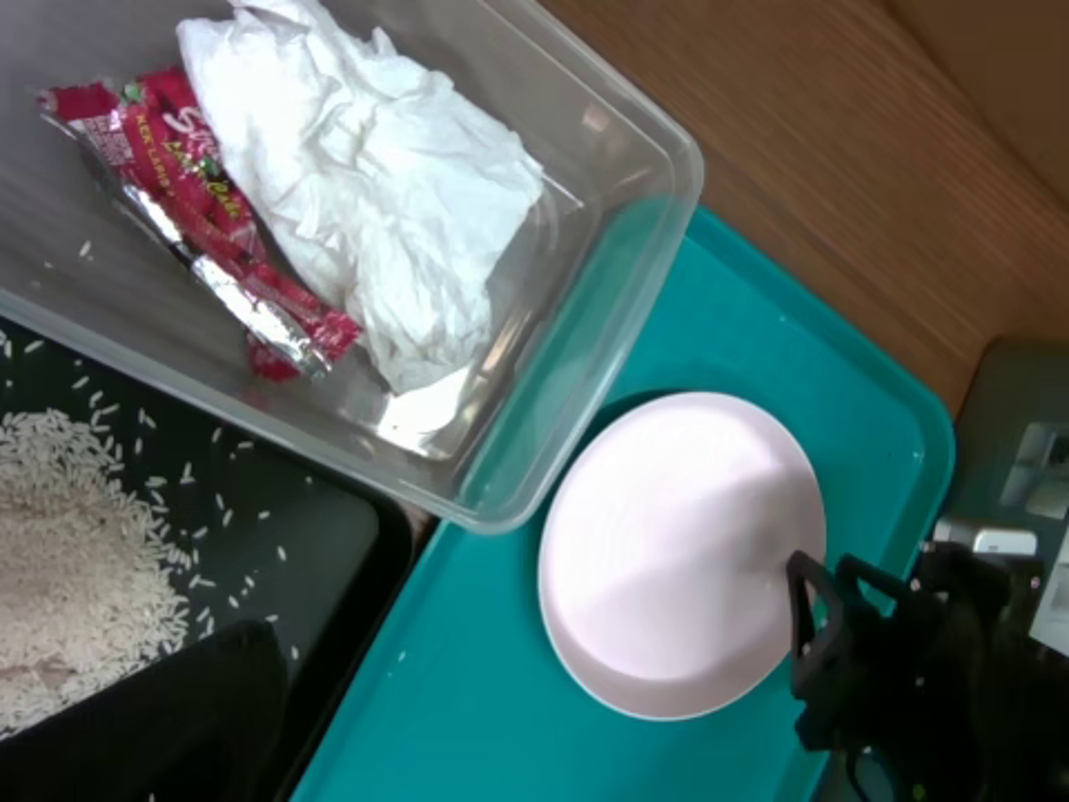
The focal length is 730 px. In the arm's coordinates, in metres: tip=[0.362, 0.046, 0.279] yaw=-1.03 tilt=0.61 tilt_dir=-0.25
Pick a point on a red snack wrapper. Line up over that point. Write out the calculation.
Red snack wrapper: at (143, 121)
Going straight down, the gripper lands at: (384, 464)
Gap right in the image ≈ -0.085 m
Gap up in the image ≈ 0.132 m
Image right, in the arm's axes = (cos(yaw), sin(yaw)) = (cos(-1.03), sin(-1.03)) = (0.515, -0.857)
Image up, in the arm's axes = (-sin(yaw), cos(yaw)) = (0.857, 0.515)
Move = gap right × image right + gap up × image up = -0.085 × (0.515, -0.857) + 0.132 × (0.857, 0.515) = (0.069, 0.141) m
Target = tip + move = (0.362, 0.046) + (0.069, 0.141) = (0.431, 0.187) m
Length of the move = √(0.069² + 0.141²) = 0.157 m
Lined up to begin with (within 0.02 m)? 0.157 ≥ 0.02, so no
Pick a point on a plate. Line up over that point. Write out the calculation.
Plate: at (687, 509)
Going straight down, the gripper lands at: (384, 464)
Gap right in the image ≈ 0.177 m
Gap up in the image ≈ -0.041 m
Image right, in the arm's axes = (cos(yaw), sin(yaw)) = (cos(-1.03), sin(-1.03)) = (0.515, -0.857)
Image up, in the arm's axes = (-sin(yaw), cos(yaw)) = (0.857, 0.515)
Move = gap right × image right + gap up × image up = 0.177 × (0.515, -0.857) + (-0.041) × (0.857, 0.515) = (0.056, -0.173) m
Target = tip + move = (0.362, 0.046) + (0.056, -0.173) = (0.418, -0.127) m
Length of the move = √(0.056² + (-0.173)²) = 0.182 m
Lined up to begin with (within 0.02 m)? 0.182 ≥ 0.02, so no
